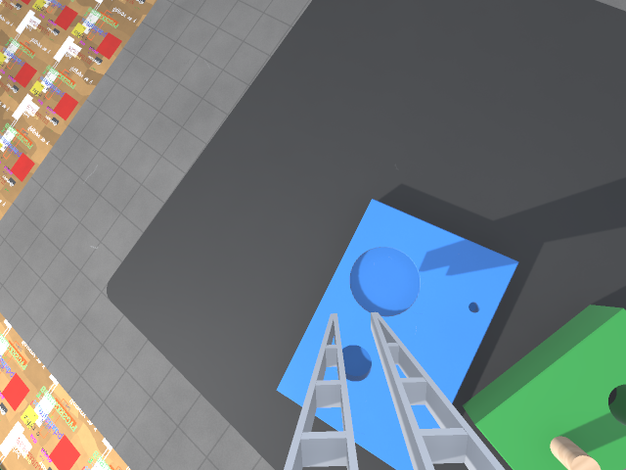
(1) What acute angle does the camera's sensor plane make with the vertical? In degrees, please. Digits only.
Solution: 75
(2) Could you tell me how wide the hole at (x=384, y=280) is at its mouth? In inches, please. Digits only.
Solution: 1.4
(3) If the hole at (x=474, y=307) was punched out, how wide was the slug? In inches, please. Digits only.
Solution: 0.2
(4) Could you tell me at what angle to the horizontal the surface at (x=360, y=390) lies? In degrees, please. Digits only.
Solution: 0
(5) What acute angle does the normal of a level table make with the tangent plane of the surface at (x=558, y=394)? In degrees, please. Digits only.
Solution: 90
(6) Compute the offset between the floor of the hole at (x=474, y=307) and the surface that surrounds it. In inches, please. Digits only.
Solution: 0.3
